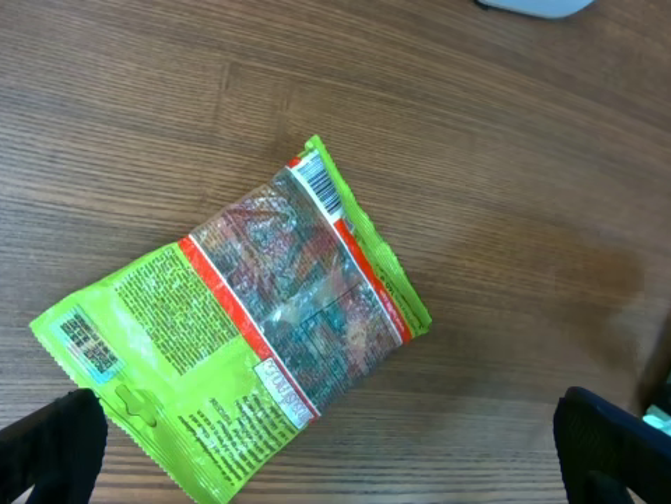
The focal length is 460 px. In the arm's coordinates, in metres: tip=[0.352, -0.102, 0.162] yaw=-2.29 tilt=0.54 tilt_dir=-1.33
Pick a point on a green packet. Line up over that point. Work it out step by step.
Green packet: at (224, 336)
Going straight down, the gripper lands at: (234, 309)
Offset right in the image ≈ -0.006 m
Offset up in the image ≈ -0.014 m
Image right, in the arm's axes = (cos(yaw), sin(yaw)) = (cos(-2.29), sin(-2.29)) = (-0.659, -0.752)
Image up, in the arm's axes = (-sin(yaw), cos(yaw)) = (0.752, -0.659)
Move = offset right * image right + offset up * image up = -0.006 * (-0.659, -0.752) + (-0.014) * (0.752, -0.659) = (-0.007, 0.014) m
Target = tip + move = (0.352, -0.102) + (-0.007, 0.014) = (0.345, -0.088) m
Length of the move = sqrt((-0.007)^2 + 0.014^2) = 0.016 m
Lined up before moving (within 0.02 m)? 0.016 < 0.02, so yes
